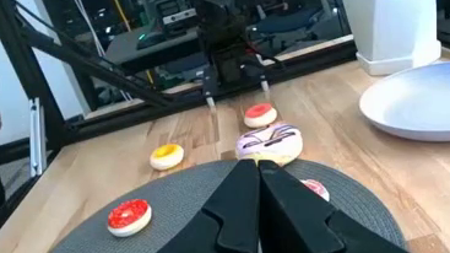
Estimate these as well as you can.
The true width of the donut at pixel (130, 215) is 2 in.
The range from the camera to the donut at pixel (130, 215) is 17 in.
